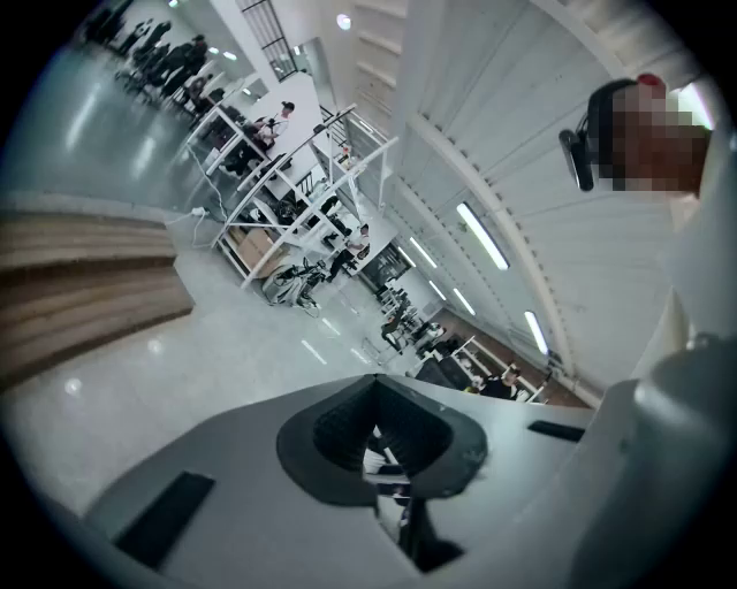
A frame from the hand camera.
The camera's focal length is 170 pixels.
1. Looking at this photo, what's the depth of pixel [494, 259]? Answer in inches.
~95.2 inches
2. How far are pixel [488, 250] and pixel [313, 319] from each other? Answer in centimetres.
~281.9 centimetres
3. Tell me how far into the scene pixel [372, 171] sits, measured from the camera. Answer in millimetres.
~1977 millimetres
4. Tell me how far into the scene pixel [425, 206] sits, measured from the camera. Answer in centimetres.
~379.7 centimetres
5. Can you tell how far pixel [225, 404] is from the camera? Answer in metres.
~0.678 metres
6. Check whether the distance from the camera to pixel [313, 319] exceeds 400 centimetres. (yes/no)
no
